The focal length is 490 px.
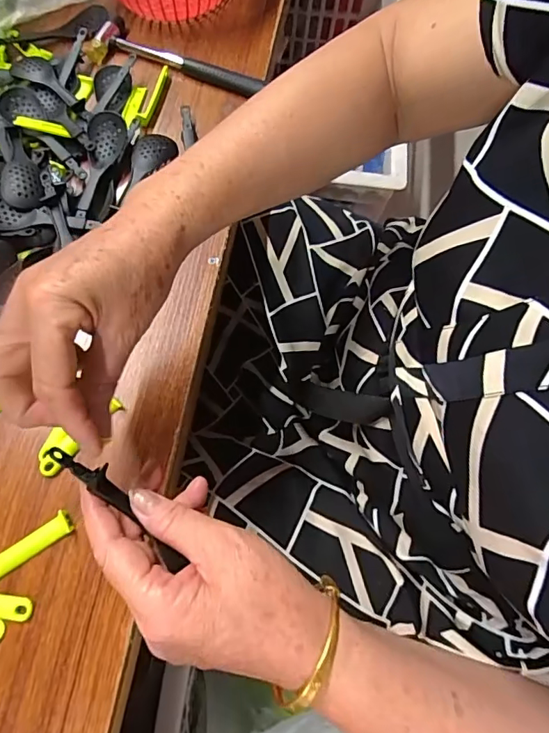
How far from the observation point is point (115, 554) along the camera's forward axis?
27.0cm

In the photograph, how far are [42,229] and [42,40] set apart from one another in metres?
0.251

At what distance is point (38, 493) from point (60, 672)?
117 millimetres

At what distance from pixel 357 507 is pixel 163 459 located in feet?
0.585

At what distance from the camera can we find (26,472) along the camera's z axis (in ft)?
1.249

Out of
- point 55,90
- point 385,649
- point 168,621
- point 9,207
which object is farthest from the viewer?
point 55,90

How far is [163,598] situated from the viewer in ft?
0.850

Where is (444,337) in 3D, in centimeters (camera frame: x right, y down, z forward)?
(9.1, -1.8, 27.2)

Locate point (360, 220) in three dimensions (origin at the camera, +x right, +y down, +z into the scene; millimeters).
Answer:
(97, -171, 548)

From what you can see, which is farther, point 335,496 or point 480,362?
point 335,496

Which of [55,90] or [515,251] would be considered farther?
[55,90]

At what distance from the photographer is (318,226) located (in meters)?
0.529

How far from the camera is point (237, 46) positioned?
1.607 ft

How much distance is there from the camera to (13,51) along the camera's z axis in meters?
0.473

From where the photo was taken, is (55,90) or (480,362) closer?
(480,362)

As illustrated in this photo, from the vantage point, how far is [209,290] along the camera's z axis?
429mm

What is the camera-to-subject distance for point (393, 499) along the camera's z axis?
0.412m

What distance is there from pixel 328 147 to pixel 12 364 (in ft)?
0.790

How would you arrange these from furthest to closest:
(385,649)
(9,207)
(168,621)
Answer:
(9,207) → (385,649) → (168,621)

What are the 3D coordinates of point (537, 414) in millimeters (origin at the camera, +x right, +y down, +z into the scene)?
(115, 18, 231)

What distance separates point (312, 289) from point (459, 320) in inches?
11.36

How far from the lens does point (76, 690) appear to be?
1.160 ft

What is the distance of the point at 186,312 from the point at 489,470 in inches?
10.47
